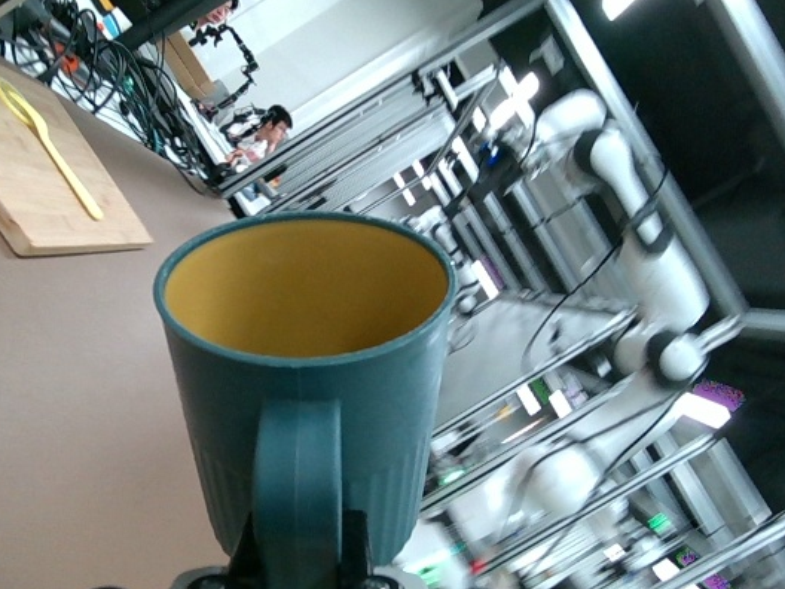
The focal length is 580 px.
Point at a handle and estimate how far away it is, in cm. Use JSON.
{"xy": [296, 496], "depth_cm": 11.3}
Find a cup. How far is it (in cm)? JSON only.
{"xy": [305, 319], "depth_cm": 19.1}
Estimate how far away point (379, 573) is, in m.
0.130
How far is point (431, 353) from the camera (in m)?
0.139
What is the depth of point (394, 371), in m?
0.132
